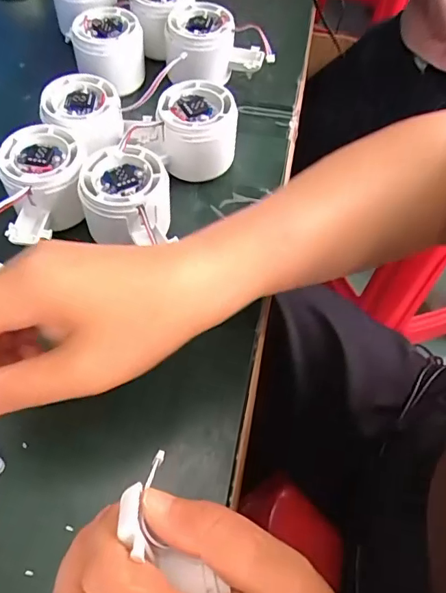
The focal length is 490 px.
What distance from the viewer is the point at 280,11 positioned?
0.54 m

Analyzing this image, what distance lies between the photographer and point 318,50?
1.00m

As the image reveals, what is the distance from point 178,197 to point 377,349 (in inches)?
10.59

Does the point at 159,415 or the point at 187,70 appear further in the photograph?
the point at 187,70

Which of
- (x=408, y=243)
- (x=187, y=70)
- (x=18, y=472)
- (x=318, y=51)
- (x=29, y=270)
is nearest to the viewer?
(x=29, y=270)

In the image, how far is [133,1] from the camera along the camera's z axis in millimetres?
423

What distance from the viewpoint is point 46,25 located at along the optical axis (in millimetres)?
476

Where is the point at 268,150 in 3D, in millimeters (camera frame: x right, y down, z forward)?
(36, -116, 395)

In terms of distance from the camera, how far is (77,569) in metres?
0.17

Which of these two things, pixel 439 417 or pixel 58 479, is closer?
pixel 58 479

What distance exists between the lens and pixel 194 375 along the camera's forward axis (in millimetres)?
290

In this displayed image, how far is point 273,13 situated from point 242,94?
0.583 ft

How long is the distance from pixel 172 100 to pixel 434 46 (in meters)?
0.46

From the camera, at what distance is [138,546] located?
171mm

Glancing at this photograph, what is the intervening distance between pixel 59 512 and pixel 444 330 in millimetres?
998

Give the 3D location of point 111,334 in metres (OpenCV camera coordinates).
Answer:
(-0.048, 0.016, 0.205)

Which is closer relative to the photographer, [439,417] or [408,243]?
[408,243]

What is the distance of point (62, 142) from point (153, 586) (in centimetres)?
27.1

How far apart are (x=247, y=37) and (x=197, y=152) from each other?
13.8 centimetres

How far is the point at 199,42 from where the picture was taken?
0.39m

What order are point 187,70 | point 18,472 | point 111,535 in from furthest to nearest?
point 187,70 > point 18,472 > point 111,535

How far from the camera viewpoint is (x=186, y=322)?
224mm

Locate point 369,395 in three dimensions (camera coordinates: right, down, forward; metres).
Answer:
(0.137, 0.094, 0.472)
